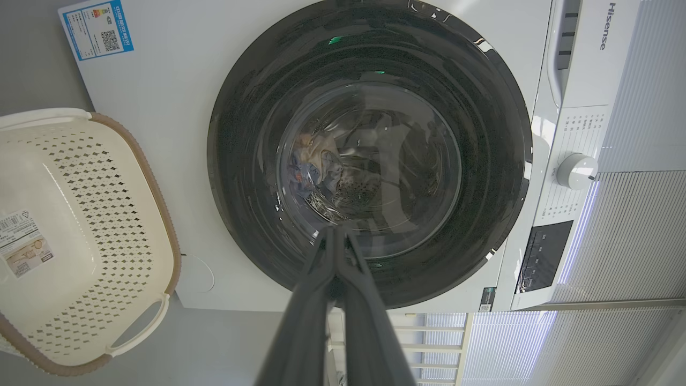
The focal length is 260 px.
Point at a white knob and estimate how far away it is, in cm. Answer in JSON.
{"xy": [576, 171], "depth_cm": 35.2}
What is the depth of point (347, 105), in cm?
38.4
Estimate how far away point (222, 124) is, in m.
0.352
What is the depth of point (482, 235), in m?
0.379
